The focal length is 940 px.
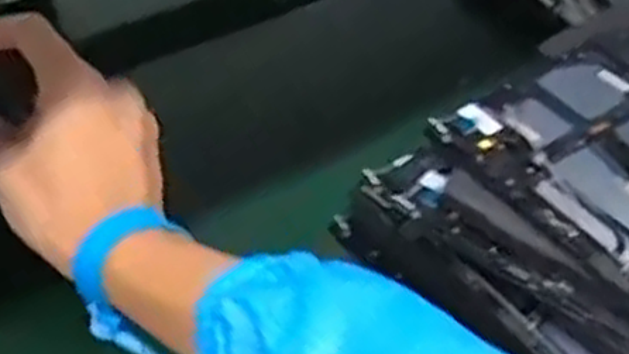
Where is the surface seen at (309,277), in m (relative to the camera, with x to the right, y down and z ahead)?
(-0.002, 0.042, 0.392)

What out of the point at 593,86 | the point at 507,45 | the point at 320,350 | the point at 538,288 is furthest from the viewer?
the point at 507,45

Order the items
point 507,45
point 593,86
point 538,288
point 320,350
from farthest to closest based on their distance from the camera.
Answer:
1. point 507,45
2. point 593,86
3. point 538,288
4. point 320,350

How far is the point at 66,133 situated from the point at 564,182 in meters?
0.246

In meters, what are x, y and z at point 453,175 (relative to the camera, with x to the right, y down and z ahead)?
(0.068, -0.001, 0.458)

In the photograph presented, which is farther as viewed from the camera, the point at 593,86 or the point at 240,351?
the point at 593,86

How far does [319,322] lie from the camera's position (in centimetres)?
36.8

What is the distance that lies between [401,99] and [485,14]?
0.369 feet

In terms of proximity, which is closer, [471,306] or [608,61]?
[471,306]

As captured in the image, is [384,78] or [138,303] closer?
[138,303]

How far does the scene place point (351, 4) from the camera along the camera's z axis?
85.9 cm

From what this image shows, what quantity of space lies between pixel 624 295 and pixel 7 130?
12.97 inches

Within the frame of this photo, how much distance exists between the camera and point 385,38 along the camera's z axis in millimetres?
864

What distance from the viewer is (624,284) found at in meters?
0.399

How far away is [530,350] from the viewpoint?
422 mm

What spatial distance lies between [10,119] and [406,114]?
432 millimetres

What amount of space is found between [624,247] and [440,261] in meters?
0.090

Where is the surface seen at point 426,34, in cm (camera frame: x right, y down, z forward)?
(10.2, -12.8, 85.5)

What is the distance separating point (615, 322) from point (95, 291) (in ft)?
0.805

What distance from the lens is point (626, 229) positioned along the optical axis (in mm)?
423

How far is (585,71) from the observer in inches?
19.98

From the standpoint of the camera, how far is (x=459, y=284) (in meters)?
0.449

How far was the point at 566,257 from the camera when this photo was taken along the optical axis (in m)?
0.416
